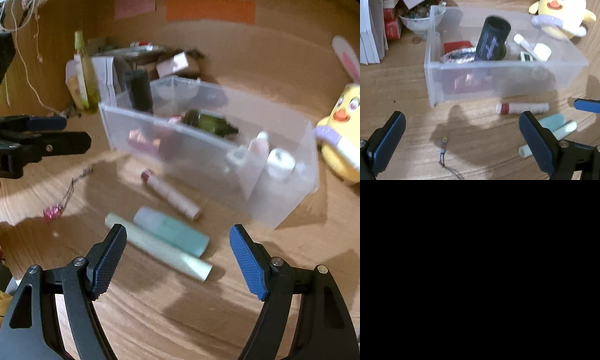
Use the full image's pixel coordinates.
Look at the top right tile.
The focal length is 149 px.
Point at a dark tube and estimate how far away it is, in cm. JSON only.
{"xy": [493, 42], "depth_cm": 13.5}
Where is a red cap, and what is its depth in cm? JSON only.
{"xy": [505, 108], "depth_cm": 18.8}
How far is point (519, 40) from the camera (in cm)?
30.2
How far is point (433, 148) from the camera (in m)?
0.15
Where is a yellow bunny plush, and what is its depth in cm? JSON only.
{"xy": [561, 12], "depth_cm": 29.6}
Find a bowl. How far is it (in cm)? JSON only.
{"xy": [421, 22], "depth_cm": 27.1}
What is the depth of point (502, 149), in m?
0.16
